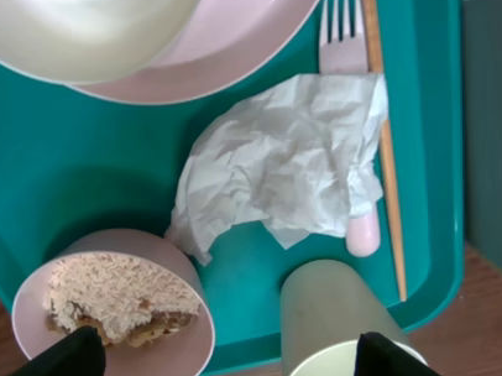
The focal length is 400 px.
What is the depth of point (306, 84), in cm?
20.5
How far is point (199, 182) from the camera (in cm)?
22.2
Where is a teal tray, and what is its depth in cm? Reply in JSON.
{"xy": [50, 196], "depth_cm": 24.9}
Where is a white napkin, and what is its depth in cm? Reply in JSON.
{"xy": [277, 171], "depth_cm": 21.0}
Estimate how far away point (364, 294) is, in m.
0.23
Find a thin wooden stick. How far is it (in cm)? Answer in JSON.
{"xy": [396, 243], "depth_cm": 26.4}
